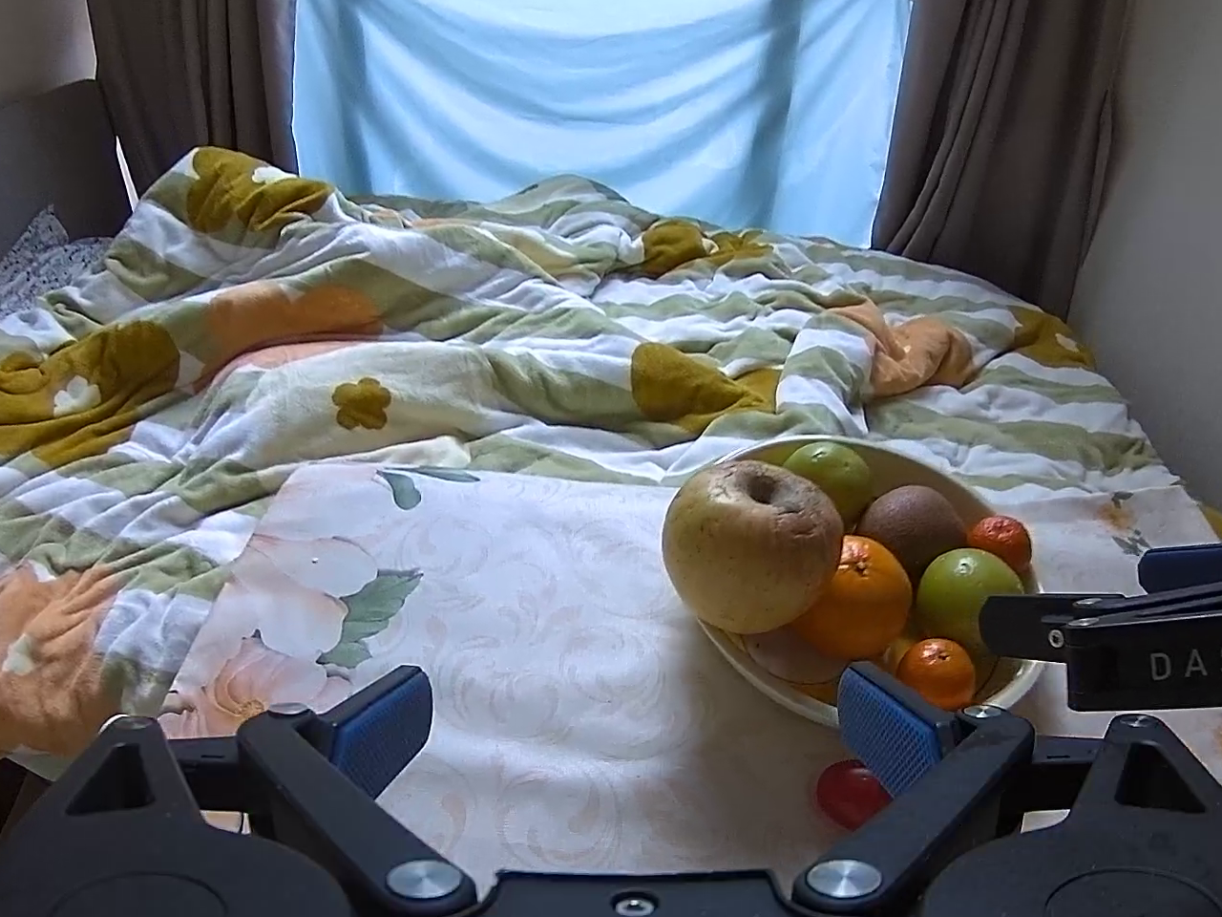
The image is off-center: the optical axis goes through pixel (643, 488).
**Question:** Using the camera axes x right, y down, z forward, what are the x, y, z coordinates of the wrinkled brown apple in millimetres?
**Answer:** (40, 7, 251)

**Question:** Estimate the offset from the camera to the kiwi in millimetres, expressed along x right, y down, z forward.
**Answer:** (138, 4, 335)

